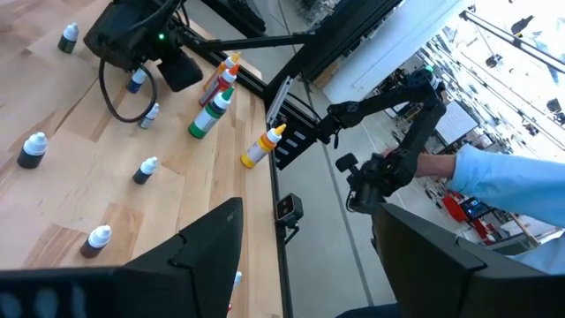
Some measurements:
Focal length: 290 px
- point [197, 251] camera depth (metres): 0.064
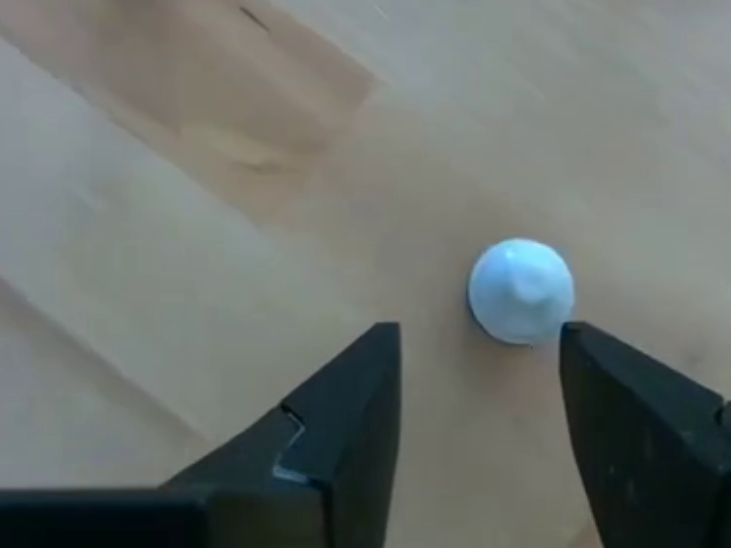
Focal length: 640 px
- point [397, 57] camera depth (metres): 0.146
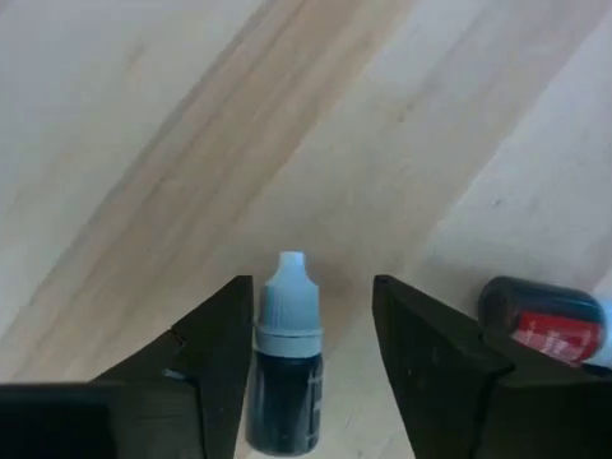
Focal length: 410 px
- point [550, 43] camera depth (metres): 0.122
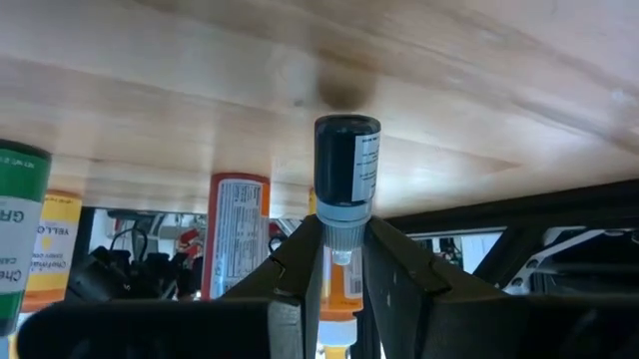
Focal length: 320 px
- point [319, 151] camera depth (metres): 0.094
